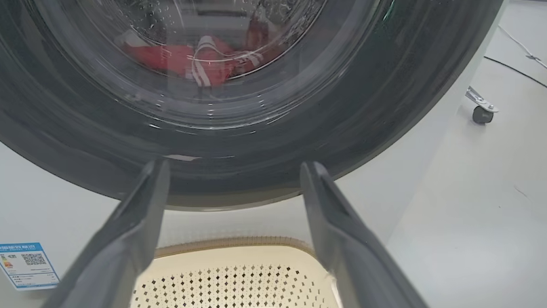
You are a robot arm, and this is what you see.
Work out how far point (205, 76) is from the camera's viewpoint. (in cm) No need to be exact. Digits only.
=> 37
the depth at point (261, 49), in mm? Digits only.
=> 367
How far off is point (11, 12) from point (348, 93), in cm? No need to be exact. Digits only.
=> 29
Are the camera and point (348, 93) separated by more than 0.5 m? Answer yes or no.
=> No
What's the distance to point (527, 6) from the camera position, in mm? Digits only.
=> 2587
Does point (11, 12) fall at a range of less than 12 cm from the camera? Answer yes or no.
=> No
